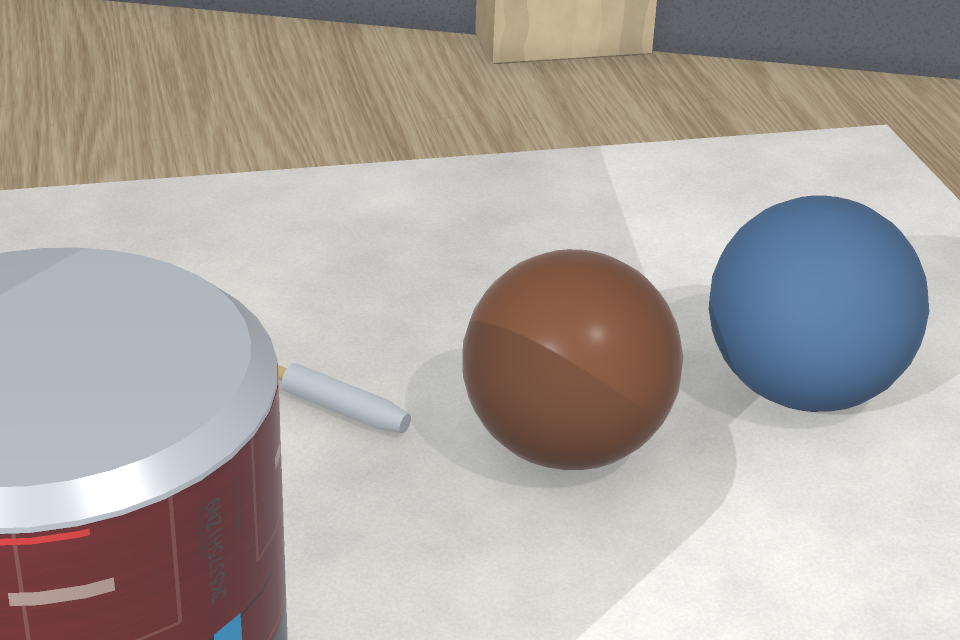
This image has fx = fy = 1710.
the ball at x=819, y=303 real width	5.4cm
